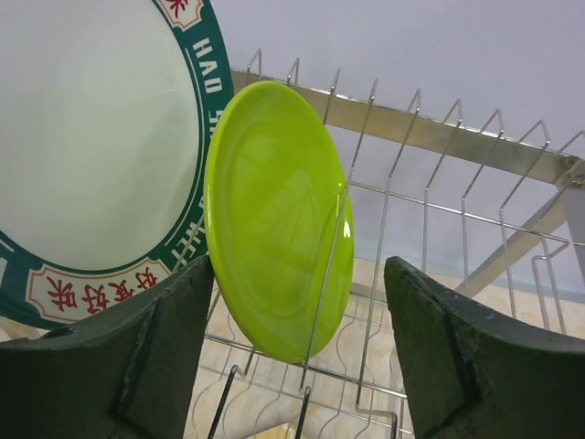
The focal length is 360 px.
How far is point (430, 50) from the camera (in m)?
0.36
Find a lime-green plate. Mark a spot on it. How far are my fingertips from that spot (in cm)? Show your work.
Where the fingertips would meet: at (299, 266), depth: about 14.9 cm
Lime-green plate: at (279, 215), depth: about 19.7 cm
Forward = object depth - fingertip depth = 19.7 - 14.9 = 4.8 cm
Right of the fingertips: about -1.1 cm
Down from the fingertips: about -2.2 cm
Total distance = sqrt(forward^2 + right^2 + down^2) = sqrt(4.8^2 + (-1.1)^2 + (-2.2)^2) = 5.4 cm
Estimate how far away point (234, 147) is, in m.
0.17
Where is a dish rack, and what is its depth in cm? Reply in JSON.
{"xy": [439, 137], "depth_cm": 27.6}
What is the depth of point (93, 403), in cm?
6.5
